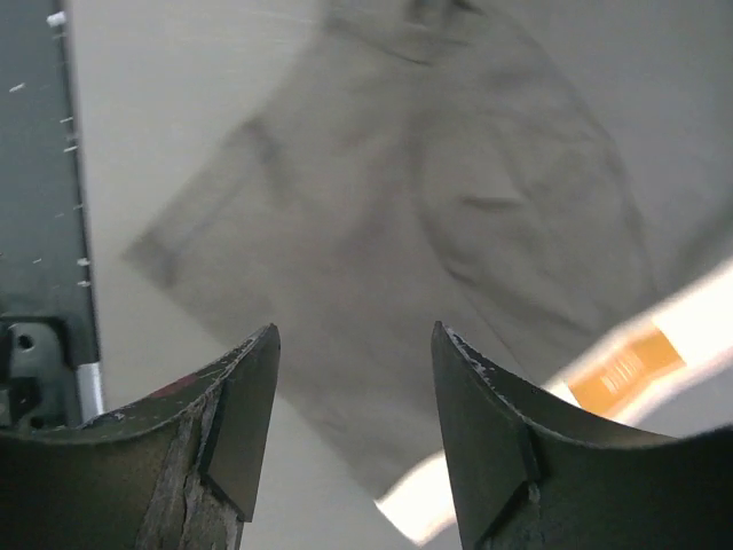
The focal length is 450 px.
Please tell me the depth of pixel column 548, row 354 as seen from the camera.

around 224mm

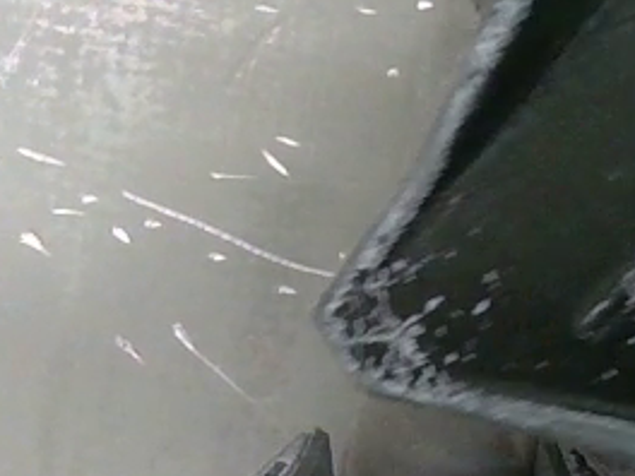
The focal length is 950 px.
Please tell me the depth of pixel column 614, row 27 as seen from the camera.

around 72mm

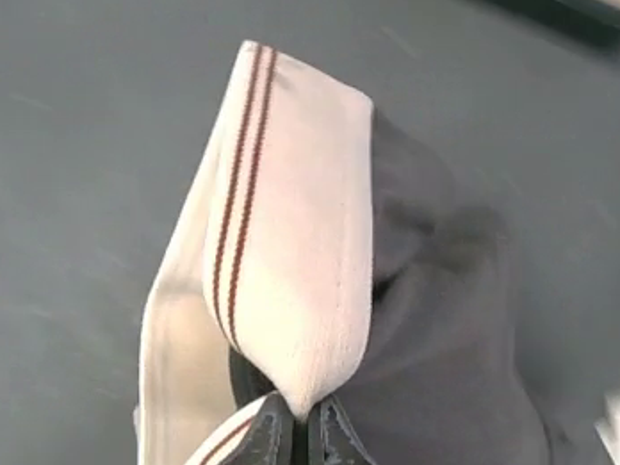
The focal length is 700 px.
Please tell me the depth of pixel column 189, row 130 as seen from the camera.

around 379mm

